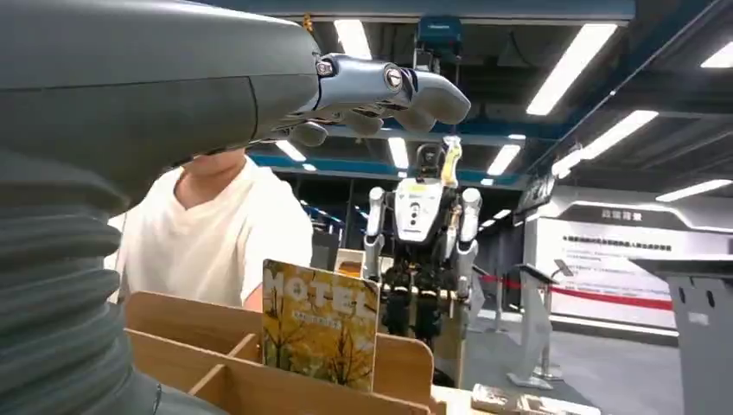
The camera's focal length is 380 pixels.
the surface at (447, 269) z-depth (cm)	217
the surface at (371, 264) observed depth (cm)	231
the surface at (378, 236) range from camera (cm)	225
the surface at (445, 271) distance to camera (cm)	217
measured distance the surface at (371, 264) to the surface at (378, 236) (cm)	19
